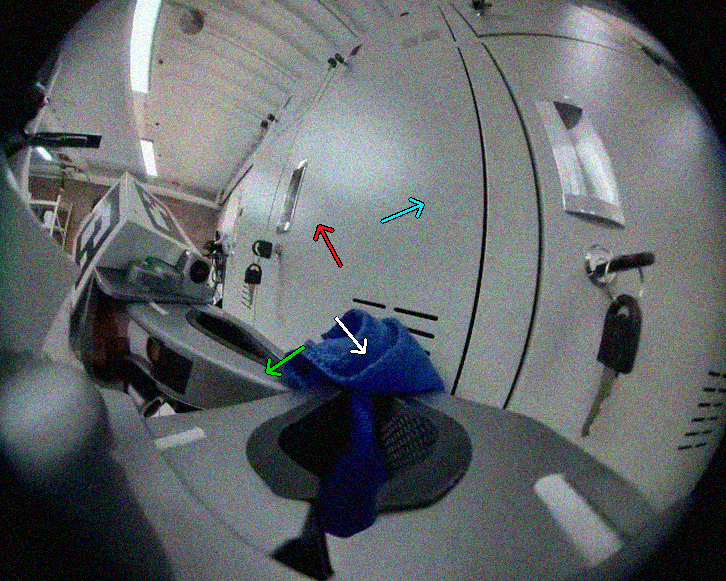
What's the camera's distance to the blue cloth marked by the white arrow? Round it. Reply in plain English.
Looking through the camera, the blue cloth marked by the white arrow is about 8 centimeters away.
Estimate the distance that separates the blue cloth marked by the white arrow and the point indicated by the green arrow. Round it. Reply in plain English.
Measured in 3D, the distance from the blue cloth marked by the white arrow to the point indicated by the green arrow is 5 centimeters.
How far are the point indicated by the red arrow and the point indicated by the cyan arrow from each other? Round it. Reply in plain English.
From the point indicated by the red arrow to the point indicated by the cyan arrow it is 11 centimeters.
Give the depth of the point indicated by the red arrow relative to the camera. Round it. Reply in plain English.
The camera is separated from the point indicated by the red arrow by 17 centimeters.
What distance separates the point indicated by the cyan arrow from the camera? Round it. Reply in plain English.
In camera coordinates, the point indicated by the cyan arrow has a depth of 10 centimeters.
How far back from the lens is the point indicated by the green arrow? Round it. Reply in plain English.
The point indicated by the green arrow is at a depth of 7 centimeters.
